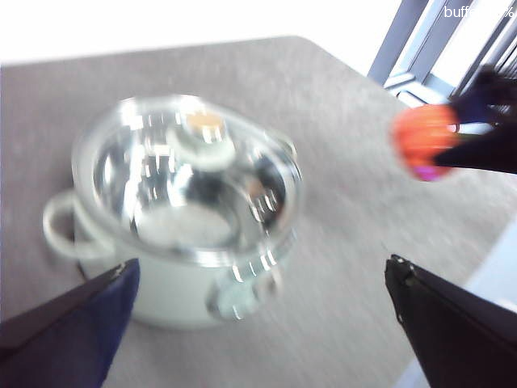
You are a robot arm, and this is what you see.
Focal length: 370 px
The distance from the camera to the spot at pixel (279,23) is 111.3 cm.
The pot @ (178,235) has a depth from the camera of 48.7 cm.
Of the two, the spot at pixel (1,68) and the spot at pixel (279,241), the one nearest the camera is the spot at pixel (279,241).
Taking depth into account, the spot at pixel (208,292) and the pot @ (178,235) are 15.7 cm apart.
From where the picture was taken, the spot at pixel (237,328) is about 42.8 cm away.
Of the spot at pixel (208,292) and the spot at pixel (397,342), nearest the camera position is the spot at pixel (208,292).
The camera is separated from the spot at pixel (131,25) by 80.1 cm.
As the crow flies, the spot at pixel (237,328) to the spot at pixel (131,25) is 69.2 cm.
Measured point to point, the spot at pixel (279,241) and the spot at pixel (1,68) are 63.0 cm apart.
